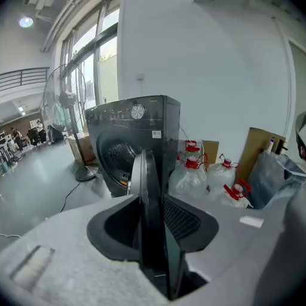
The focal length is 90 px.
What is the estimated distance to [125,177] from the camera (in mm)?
653

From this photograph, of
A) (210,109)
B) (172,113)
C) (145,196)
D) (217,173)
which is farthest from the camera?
(210,109)

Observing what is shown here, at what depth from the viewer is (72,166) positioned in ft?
4.148

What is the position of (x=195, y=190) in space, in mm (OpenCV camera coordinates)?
(245, 220, 478)

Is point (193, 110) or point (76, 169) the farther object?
point (76, 169)

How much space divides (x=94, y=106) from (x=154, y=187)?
58.6 cm

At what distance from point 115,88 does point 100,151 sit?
4.536ft

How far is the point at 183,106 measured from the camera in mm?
893

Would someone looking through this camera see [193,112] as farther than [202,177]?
Yes

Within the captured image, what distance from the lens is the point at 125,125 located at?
0.401 metres

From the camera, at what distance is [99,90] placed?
153.3 centimetres

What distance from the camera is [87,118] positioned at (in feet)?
1.722

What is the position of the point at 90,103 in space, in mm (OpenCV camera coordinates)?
(-1535, -1220, 1773)

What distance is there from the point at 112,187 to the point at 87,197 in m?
0.362

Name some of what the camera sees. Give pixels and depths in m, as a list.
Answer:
- open drum (119,157): 0.611 m
- door (147,174): 0.119 m

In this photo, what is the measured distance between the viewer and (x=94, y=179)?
1.042m

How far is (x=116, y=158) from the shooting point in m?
0.631

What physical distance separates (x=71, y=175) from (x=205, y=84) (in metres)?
2.076
